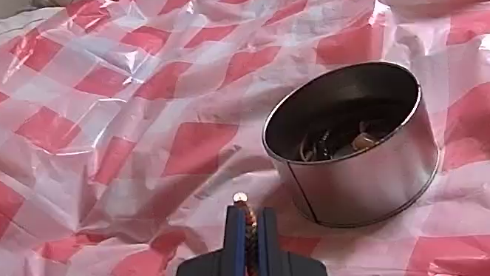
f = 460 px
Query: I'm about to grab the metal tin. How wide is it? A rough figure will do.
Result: 9 cm
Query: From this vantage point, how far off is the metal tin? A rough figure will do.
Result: 24 cm
